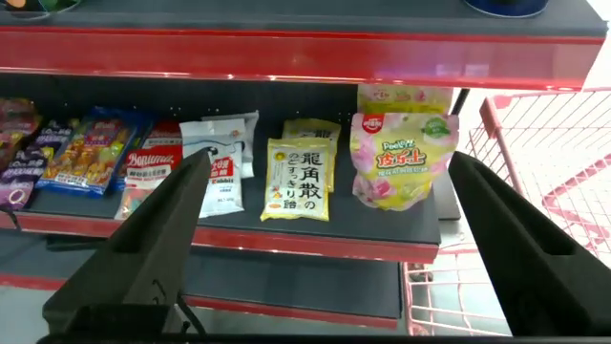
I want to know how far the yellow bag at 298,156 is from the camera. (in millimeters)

665

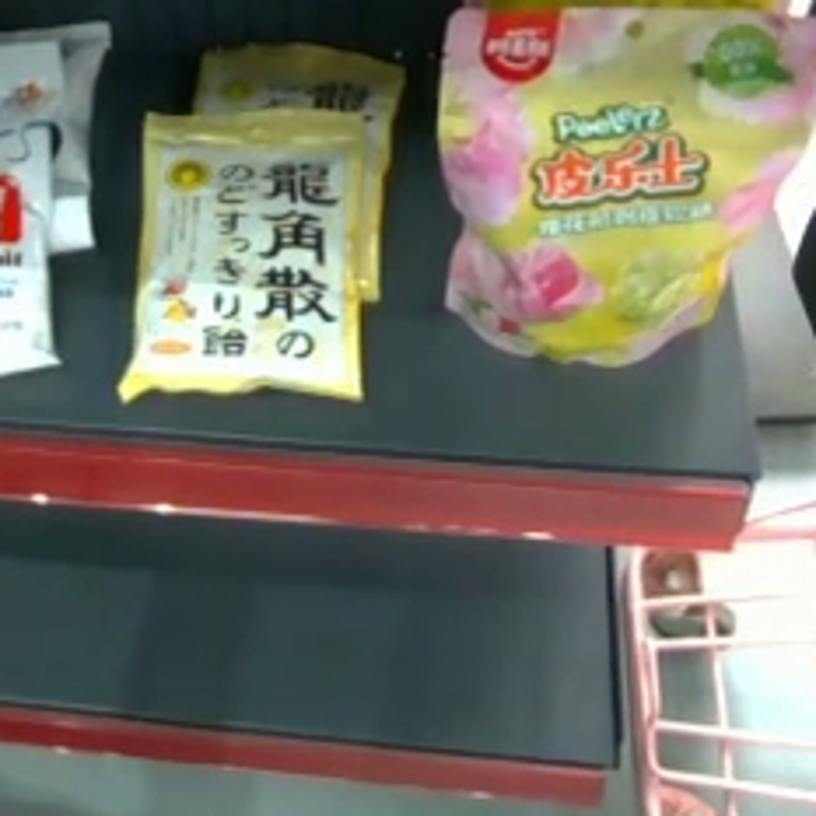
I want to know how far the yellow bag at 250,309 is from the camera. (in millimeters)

639

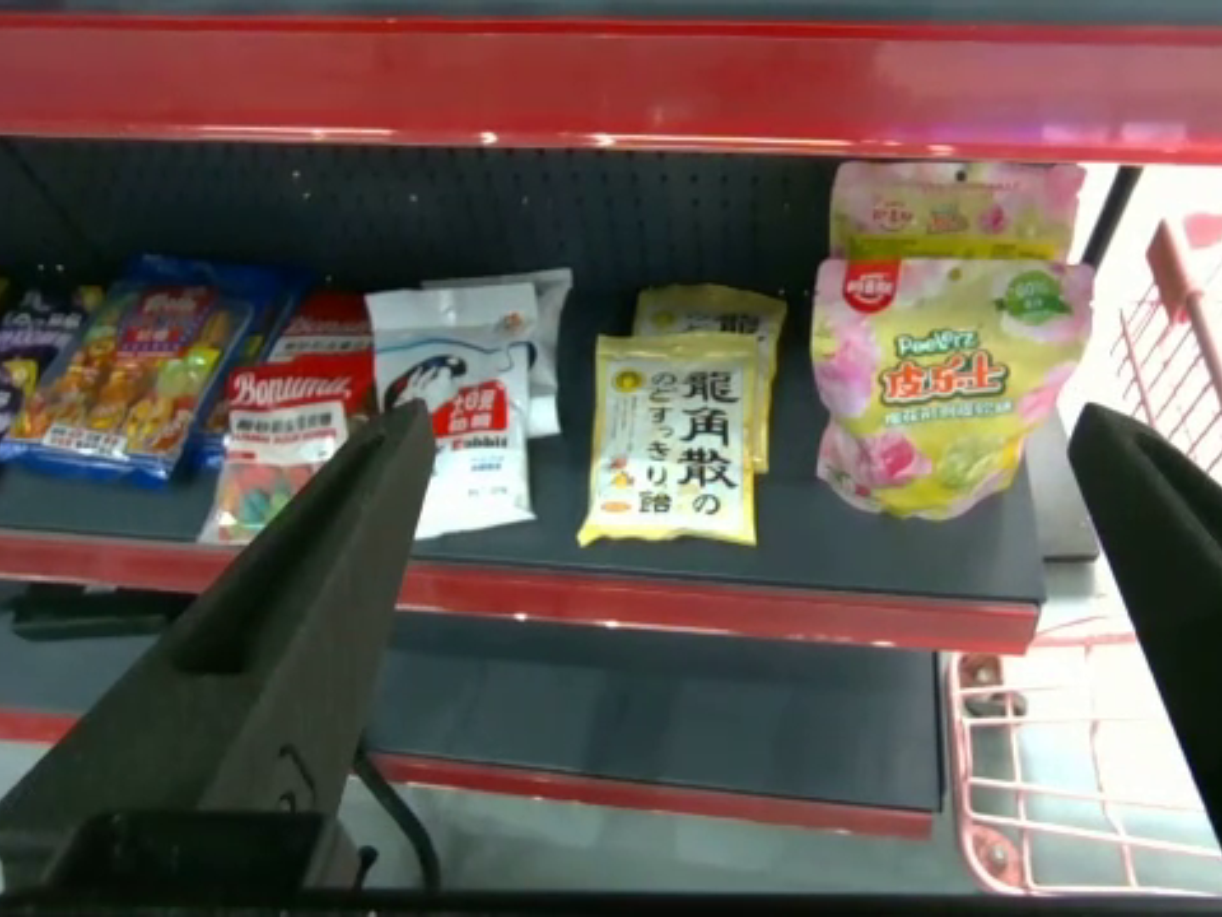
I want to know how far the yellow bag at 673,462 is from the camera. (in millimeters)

643

